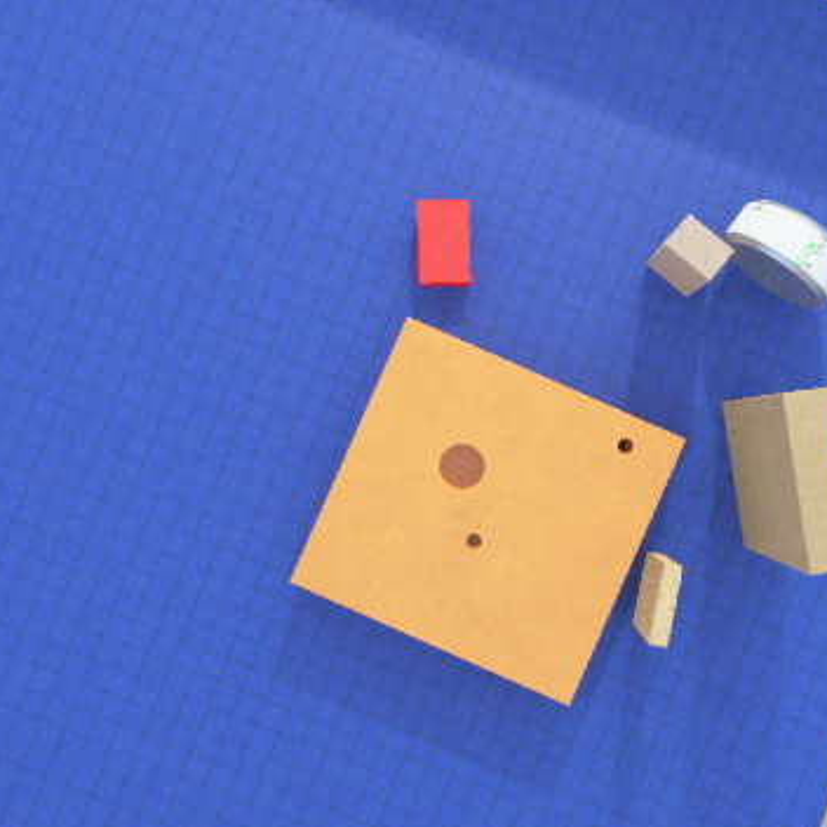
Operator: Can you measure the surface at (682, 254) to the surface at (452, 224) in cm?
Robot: ~16.8 cm
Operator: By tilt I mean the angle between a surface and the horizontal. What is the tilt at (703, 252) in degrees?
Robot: ~1°
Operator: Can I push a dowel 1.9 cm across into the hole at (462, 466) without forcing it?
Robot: yes
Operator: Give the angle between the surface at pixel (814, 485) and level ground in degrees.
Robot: ~0°
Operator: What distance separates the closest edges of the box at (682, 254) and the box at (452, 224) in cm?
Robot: ~12.8 cm
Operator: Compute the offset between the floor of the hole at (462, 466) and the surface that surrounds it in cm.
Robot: ~2.0 cm
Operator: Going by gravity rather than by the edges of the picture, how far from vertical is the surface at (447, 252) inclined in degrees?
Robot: ~90°
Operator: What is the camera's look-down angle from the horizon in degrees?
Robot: ~86°
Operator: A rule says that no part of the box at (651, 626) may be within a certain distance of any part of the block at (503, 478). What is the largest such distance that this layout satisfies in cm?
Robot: ~1.4 cm
